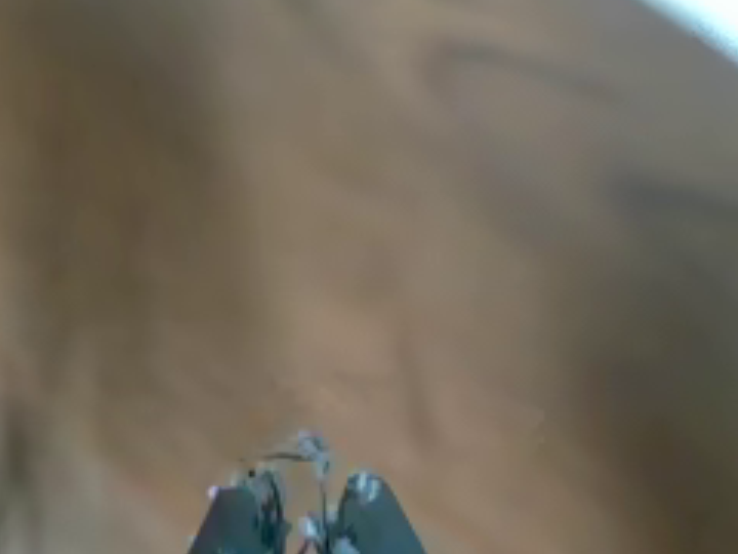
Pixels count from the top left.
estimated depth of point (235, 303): 16 in.
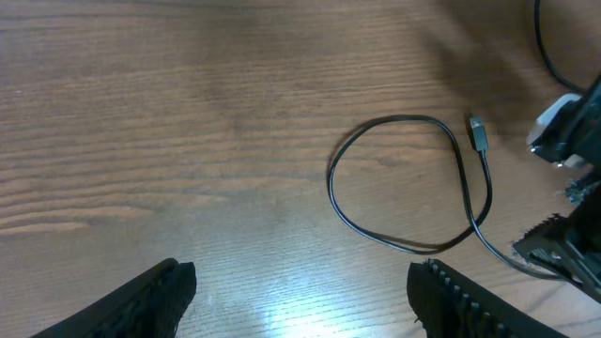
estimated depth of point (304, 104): 13 in.
